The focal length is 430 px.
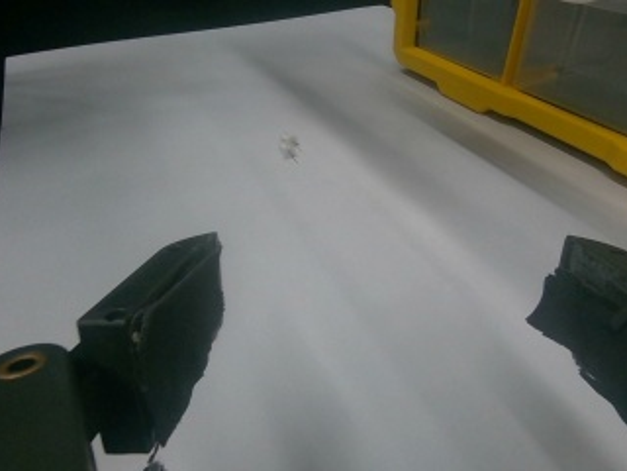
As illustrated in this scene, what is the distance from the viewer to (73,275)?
225mm

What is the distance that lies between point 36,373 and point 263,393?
0.370 feet

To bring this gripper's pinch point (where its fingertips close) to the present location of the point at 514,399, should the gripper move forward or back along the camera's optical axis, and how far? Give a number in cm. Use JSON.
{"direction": "forward", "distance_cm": 4.2}

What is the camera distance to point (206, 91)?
1.328 feet

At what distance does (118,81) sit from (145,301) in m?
0.434

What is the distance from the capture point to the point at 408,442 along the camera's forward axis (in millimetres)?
146

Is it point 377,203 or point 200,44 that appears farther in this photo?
point 200,44

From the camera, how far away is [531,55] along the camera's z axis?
29.4cm

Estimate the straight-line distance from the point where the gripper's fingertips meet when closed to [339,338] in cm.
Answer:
7.9

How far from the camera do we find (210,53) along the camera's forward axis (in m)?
0.489

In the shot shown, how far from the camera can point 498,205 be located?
0.803 ft

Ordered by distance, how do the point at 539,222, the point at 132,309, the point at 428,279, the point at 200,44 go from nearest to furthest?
the point at 132,309
the point at 428,279
the point at 539,222
the point at 200,44

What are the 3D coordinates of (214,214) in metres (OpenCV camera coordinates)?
(-0.058, -0.012, 0.256)

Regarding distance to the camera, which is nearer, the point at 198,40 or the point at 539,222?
the point at 539,222

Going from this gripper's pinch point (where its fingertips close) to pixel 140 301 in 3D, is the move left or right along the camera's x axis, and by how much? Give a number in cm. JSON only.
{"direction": "left", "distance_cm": 4.4}

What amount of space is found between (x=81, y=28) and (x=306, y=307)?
521 mm

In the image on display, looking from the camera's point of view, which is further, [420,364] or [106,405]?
[420,364]

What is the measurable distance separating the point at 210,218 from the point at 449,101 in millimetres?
234

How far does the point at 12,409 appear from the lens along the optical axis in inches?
2.19

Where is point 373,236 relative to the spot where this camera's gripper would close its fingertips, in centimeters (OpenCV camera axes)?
(1.6, -0.6, 11.9)

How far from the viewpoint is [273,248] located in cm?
23.0

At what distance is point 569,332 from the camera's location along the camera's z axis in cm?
8.3

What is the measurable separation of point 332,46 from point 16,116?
319 millimetres

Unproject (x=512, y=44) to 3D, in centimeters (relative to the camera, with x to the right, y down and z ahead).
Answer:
(14.6, -14.0, 30.1)

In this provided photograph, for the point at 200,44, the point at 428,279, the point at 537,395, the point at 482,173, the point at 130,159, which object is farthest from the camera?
the point at 200,44

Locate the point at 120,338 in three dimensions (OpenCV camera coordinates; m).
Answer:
(-0.028, 0.015, 0.064)

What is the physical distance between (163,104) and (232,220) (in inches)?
7.57
